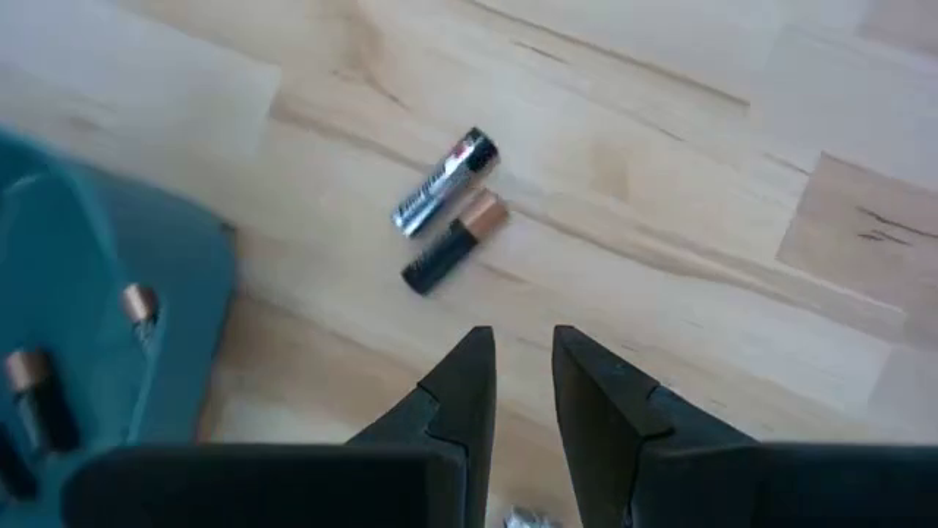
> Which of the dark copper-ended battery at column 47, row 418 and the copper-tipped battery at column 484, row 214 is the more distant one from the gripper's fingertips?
The dark copper-ended battery
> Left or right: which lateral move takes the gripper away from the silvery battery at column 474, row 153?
Right
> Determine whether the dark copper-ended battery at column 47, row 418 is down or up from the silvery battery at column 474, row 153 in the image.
Down
